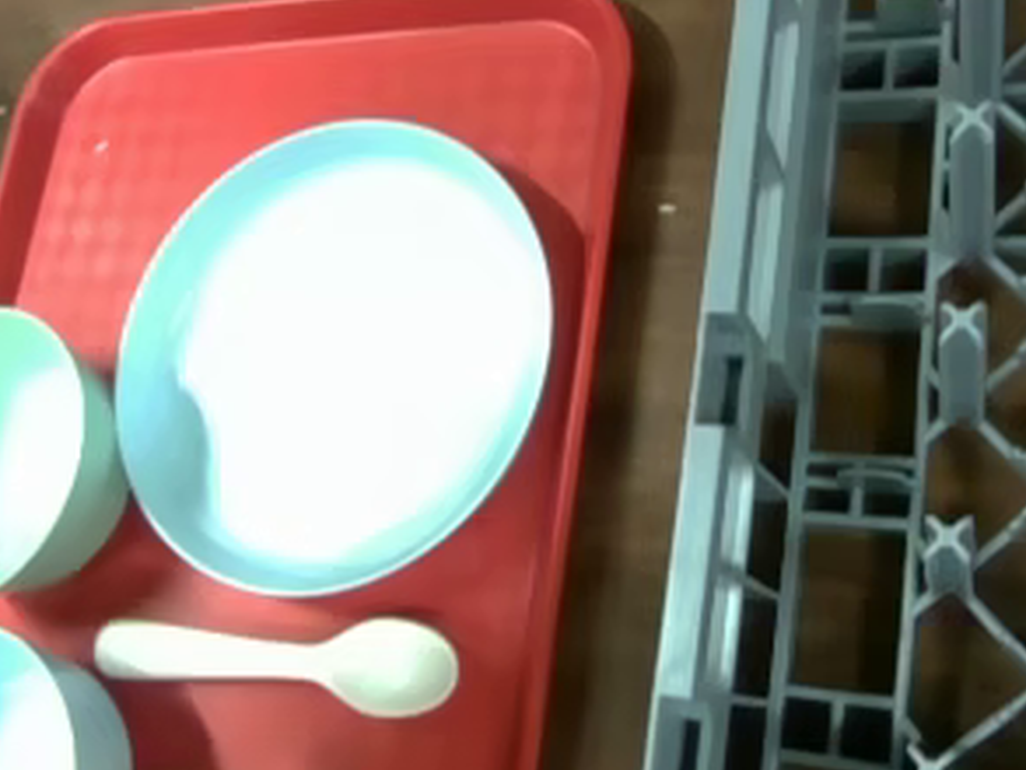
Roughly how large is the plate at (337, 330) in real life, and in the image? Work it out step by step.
Physical size ≈ 18.4 cm
Opposite edges: (222, 580), (443, 139)
Size in the image = sqrt((443 - 222)^2 + (580 - 139)^2) = 493 px
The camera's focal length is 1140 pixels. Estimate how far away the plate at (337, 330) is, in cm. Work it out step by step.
Depth = focal length * physical size / size in the image = 1140 * 18.4 / 493 = 42.5 cm
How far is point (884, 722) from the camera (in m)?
0.33
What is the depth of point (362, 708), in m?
0.39
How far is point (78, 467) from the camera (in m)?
0.42
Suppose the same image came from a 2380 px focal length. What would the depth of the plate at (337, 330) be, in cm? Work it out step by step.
Depth = focal length * physical size / size in the image = 2380 * 18.4 / 493 = 88.8 cm
